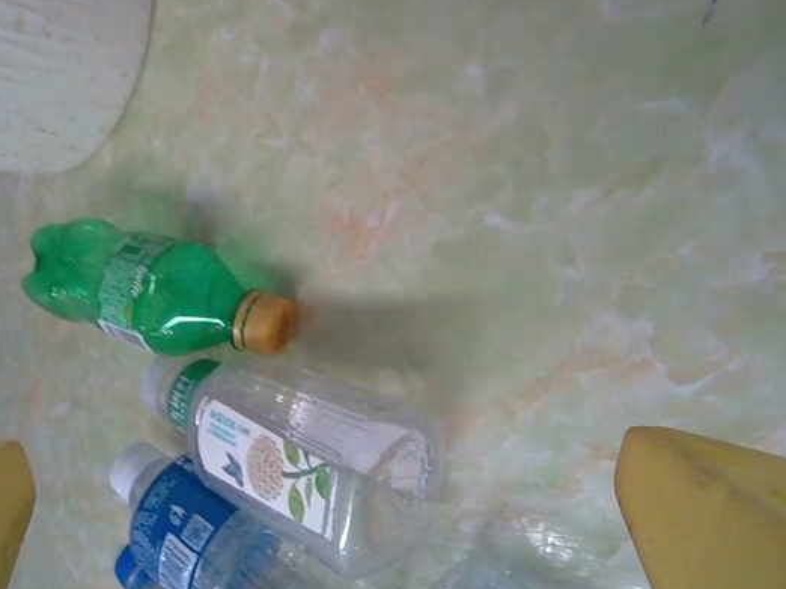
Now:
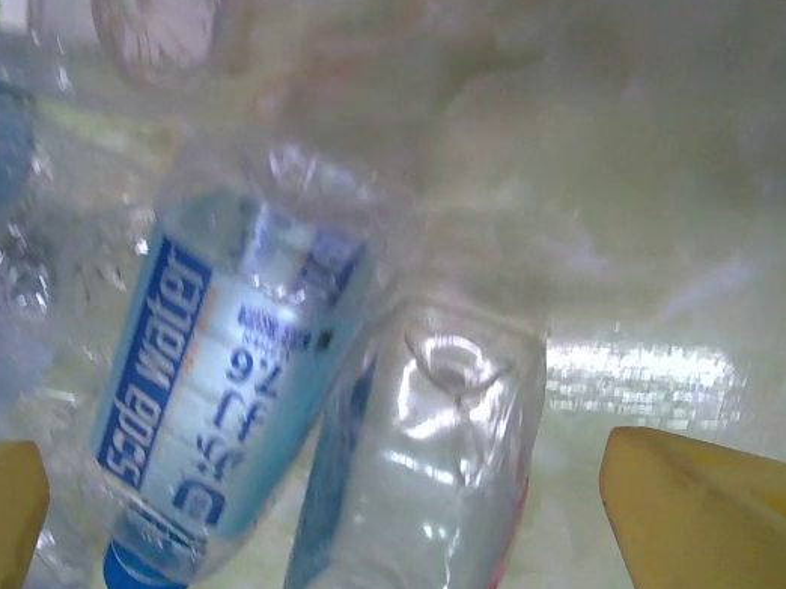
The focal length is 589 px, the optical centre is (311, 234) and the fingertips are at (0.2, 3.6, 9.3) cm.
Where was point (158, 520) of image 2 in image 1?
out of view
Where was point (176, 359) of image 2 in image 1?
out of view
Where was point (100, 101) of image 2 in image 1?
[362, 575]
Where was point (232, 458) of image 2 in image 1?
out of view
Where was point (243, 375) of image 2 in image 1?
out of view
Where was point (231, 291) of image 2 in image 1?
out of view
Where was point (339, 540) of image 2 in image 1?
out of view
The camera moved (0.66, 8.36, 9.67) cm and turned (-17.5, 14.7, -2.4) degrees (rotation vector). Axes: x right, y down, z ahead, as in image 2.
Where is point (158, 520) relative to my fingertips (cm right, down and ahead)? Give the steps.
Same point in image 1: out of view, so can't triangulate
Depth ≈ 16.2 cm
Right of the camera = (x − centre x) × depth ÷ focal length = (158 − 311) × 16.2 ÷ 589 = -4.2 cm
Down from the camera = (y − centre y) × depth ÷ focal length = (520 − 234) × 16.2 ÷ 589 = 7.9 cm
Offset = (right, down, depth) − fingertips = (-4.2, 7.9, 16.2) − (0.2, 3.6, 9.3) = (-4.4, 4.3, 6.9) cm
Is that point where the fingertips would close? no
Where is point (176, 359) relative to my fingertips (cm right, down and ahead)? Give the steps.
Same point in image 1: out of view, so can't triangulate
Depth ≈ 14.2 cm
Right of the camera = (x − centre x) × depth ÷ focal length = (176 − 311) × 14.2 ÷ 589 = -3.3 cm
Down from the camera = (y − centre y) × depth ÷ focal length = (359 − 234) × 14.2 ÷ 589 = 3.0 cm
Offset = (right, down, depth) − fingertips = (-3.3, 3.0, 14.2) − (0.2, 3.6, 9.3) = (-3.5, -0.6, 4.9) cm
Is that point where the fingertips would close? no
